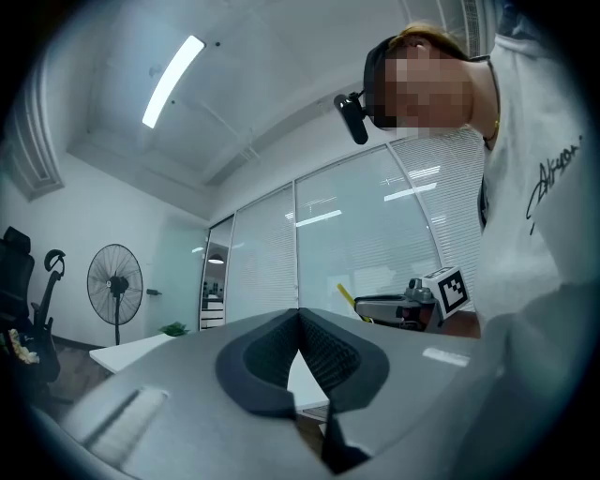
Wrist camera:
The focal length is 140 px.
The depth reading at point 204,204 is 2.7 m.
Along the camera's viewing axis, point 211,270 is 2.4 m out.
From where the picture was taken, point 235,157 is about 2.4 m away.
